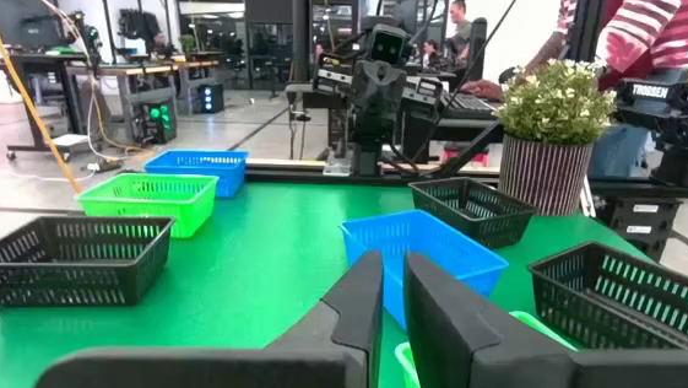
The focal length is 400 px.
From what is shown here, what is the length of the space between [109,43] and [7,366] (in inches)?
215.88

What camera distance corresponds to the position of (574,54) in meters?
0.71

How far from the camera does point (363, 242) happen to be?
1.494 ft

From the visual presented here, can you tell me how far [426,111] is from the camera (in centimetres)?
60.3

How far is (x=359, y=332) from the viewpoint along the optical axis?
64mm

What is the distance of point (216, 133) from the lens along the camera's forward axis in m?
4.95

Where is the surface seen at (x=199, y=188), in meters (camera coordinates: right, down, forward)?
(-0.215, -0.008, 0.597)

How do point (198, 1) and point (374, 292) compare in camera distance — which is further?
point (198, 1)

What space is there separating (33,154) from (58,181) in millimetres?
1160

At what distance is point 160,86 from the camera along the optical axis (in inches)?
209.31

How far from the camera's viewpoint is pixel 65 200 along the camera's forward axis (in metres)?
2.98

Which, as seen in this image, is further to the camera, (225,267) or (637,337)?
(225,267)

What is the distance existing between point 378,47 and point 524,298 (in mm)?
396

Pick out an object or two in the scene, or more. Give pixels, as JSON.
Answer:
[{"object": "striped shirt", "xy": [646, 30]}]

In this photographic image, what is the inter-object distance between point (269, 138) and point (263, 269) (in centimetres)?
438.8

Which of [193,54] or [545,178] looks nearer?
[545,178]

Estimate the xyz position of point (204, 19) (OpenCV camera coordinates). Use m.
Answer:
(-1.839, -2.298, 5.315)

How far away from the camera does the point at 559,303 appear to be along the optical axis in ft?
1.13
